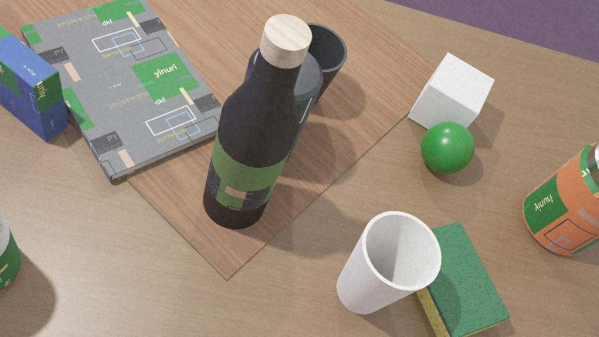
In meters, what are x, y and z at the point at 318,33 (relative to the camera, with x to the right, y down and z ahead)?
(0.020, -0.141, 0.583)

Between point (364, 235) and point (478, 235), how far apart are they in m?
0.203

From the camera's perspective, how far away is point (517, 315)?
55.4 centimetres

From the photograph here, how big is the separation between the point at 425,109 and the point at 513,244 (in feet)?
0.567

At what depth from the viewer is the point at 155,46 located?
59.4cm

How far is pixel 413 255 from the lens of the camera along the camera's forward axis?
482 millimetres

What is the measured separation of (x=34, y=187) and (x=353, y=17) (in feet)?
1.398

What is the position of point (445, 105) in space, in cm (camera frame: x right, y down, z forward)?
(15.8, -6.8, 60.8)

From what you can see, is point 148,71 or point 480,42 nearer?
point 148,71

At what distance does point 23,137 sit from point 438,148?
1.332ft

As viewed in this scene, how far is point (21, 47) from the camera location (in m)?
0.472

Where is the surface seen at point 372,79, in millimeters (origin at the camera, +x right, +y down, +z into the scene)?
(87, -105, 665)

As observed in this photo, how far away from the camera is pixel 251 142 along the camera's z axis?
404 millimetres

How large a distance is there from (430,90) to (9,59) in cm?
40.6

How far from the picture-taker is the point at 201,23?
64.4 cm

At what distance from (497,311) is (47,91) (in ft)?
1.459

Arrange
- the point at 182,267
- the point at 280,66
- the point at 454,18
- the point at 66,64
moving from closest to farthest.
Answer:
1. the point at 280,66
2. the point at 182,267
3. the point at 66,64
4. the point at 454,18

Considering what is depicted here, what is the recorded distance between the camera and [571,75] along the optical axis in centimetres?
76.3

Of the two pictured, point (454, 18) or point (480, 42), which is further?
point (454, 18)

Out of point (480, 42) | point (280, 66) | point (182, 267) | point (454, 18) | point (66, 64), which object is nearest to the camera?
point (280, 66)

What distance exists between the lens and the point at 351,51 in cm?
68.0

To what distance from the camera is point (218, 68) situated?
0.617 metres

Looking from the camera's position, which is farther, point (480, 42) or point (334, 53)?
point (480, 42)
